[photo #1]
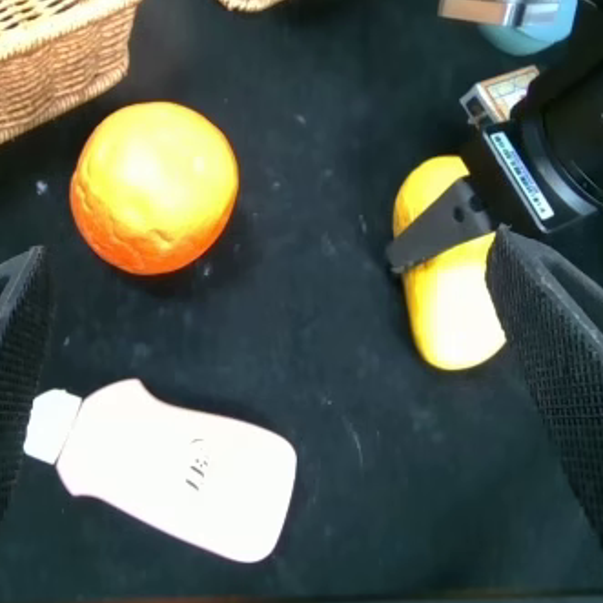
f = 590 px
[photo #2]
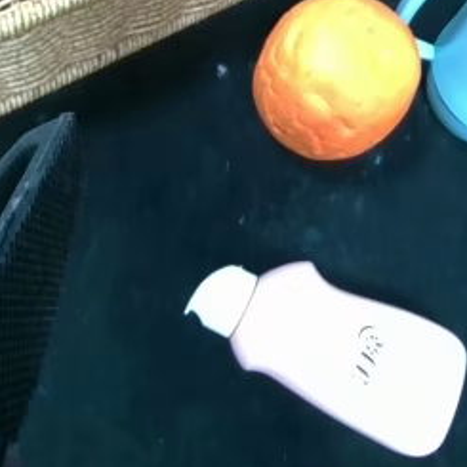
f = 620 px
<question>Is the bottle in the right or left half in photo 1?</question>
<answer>left</answer>
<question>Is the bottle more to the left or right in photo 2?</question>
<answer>right</answer>
